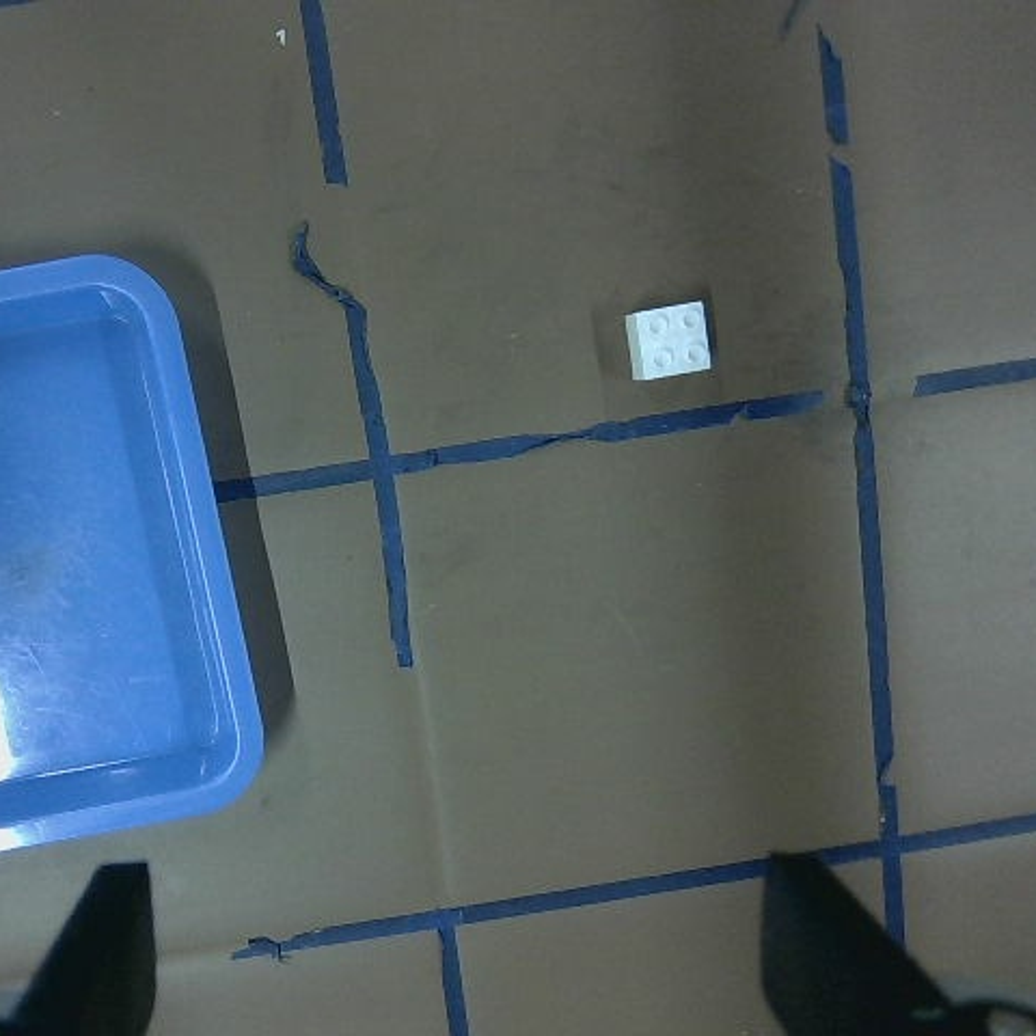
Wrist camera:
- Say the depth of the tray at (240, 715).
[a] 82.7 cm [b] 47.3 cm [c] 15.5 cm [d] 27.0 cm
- b
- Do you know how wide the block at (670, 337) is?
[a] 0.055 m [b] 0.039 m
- b
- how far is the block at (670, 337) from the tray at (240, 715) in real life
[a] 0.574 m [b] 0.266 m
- b
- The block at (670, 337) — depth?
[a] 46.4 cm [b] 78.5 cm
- a
